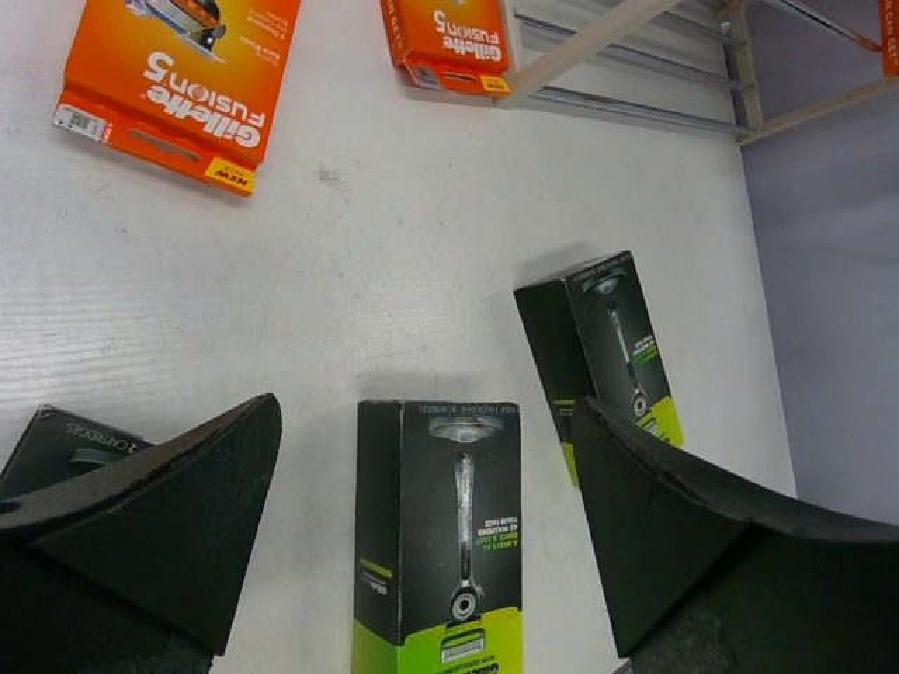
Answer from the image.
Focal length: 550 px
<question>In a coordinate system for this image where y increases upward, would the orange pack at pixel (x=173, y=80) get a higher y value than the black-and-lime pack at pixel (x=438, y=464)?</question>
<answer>yes</answer>
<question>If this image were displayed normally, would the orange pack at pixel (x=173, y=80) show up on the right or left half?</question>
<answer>left</answer>
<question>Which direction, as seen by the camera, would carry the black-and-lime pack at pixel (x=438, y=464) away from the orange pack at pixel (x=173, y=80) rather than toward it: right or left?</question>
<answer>right</answer>
